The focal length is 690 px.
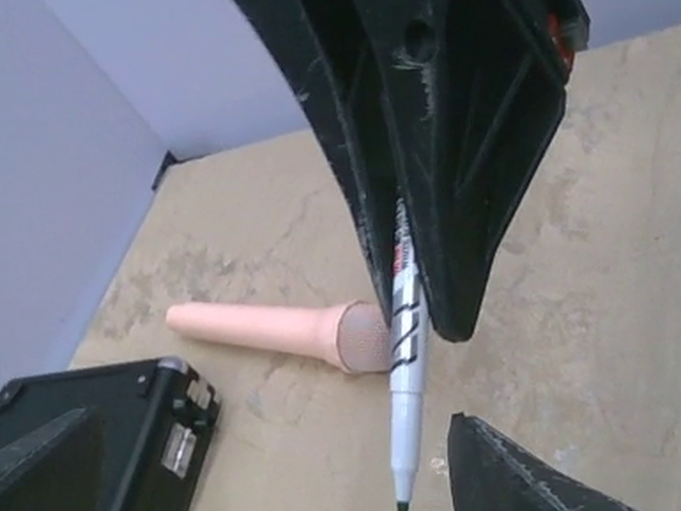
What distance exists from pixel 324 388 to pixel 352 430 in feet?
0.150

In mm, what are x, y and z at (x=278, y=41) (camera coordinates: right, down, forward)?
(-16, -55, 184)

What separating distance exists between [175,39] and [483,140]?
0.624m

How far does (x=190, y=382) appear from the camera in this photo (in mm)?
485

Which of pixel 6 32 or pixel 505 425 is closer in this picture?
pixel 505 425

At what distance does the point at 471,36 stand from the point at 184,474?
1.229 ft

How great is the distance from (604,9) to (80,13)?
0.522 metres

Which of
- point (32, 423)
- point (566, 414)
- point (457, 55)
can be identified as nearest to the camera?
point (457, 55)

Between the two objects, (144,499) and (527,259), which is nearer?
(144,499)

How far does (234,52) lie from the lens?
0.735m

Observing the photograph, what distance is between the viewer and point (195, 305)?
22.45 inches

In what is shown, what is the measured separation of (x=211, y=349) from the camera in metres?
0.570

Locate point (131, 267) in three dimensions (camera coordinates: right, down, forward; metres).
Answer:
(-0.221, 0.013, 0.722)

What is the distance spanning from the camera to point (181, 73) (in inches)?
30.64

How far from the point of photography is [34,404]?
53.1 centimetres

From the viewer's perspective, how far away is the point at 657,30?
0.569 meters

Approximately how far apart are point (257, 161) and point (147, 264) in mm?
157

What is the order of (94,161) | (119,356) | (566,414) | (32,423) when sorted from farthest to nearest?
(94,161) → (119,356) → (32,423) → (566,414)

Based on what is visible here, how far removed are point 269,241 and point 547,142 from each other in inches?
17.50

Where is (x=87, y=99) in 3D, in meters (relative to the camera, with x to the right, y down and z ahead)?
(-0.283, -0.173, 0.777)

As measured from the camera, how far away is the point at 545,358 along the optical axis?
1.358 ft

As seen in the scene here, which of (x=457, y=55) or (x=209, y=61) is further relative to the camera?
(x=209, y=61)

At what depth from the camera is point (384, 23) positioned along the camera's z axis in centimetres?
16.6
